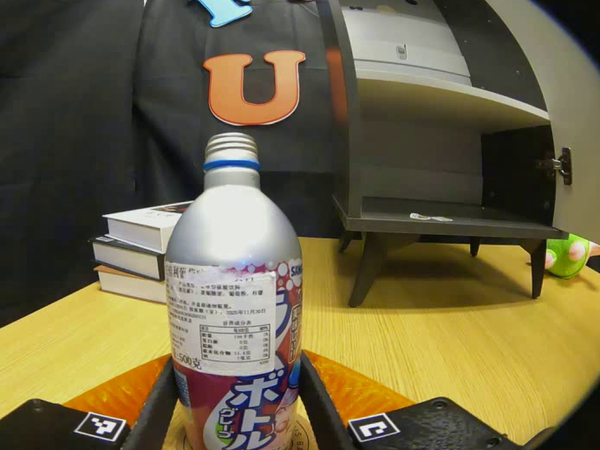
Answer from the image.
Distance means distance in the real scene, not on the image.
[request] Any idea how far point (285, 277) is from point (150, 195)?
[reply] Around 81 cm
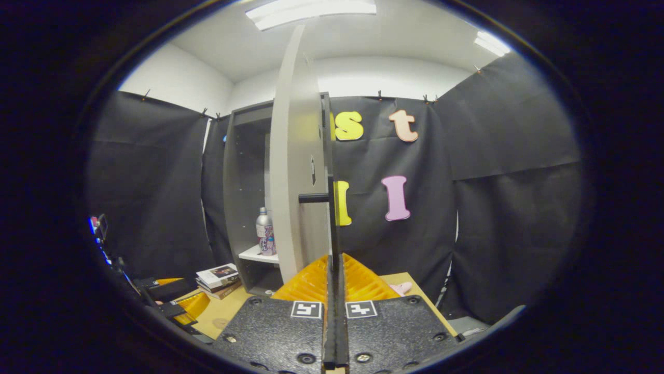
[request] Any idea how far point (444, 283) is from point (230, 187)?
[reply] Around 152 cm
